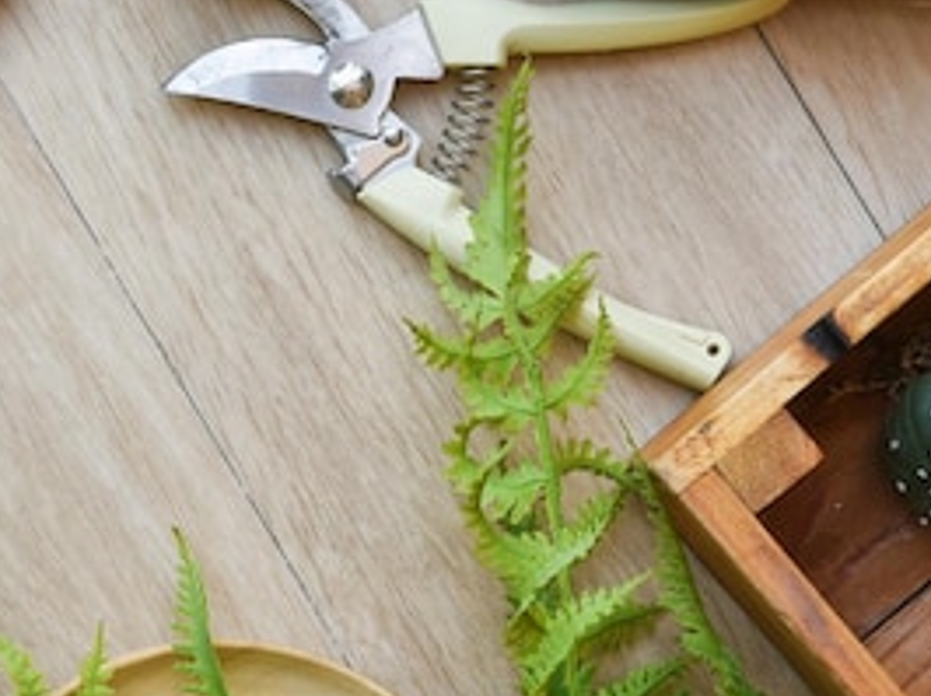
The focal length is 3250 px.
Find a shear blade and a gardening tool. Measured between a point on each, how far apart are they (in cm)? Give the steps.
Shear blade: at (278, 82), depth ≈ 95.5 cm
Gardening tool: at (463, 47), depth ≈ 95.6 cm
Gap in the image plane ≈ 5.6 cm
Depth gap = 95.6 - 95.5 = 0.1 cm
Total distance = √(gap in the image plane² + depth gap²) = √(5.6² + 0.1²) = 5.6 cm
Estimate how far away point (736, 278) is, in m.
0.975
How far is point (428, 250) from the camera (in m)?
0.959
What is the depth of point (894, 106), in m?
0.979
